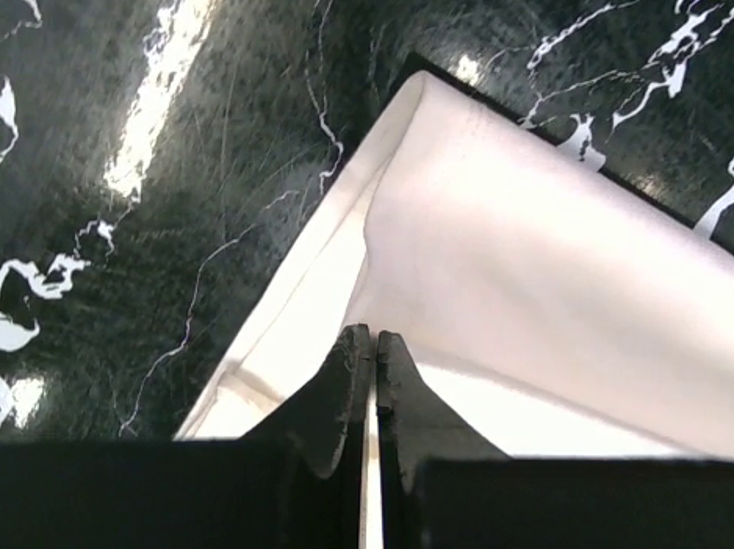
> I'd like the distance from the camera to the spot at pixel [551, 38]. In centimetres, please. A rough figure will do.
Somewhere near 17 cm.
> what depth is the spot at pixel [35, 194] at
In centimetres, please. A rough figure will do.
19 cm from the camera.
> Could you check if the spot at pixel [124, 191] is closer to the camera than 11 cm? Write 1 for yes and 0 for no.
0
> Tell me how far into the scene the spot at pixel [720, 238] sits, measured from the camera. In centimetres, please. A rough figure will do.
The depth is 21 cm.
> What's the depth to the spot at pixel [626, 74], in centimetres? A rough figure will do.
The camera is 18 cm from the spot at pixel [626, 74].
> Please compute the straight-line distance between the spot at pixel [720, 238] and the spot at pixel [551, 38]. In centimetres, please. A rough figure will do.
Around 10 cm.
